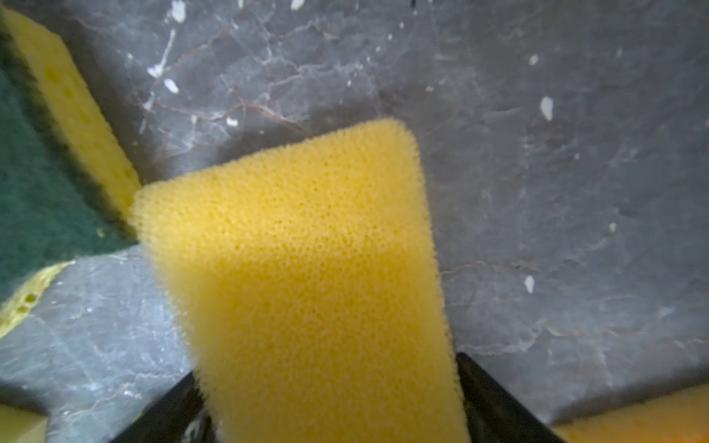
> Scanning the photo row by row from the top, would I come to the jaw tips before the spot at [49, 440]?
Yes
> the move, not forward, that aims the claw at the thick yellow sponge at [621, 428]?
Right: 10.7 cm; down: 2.0 cm
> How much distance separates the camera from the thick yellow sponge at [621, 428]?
Roughly 9.5 cm
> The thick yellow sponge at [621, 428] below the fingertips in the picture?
Yes
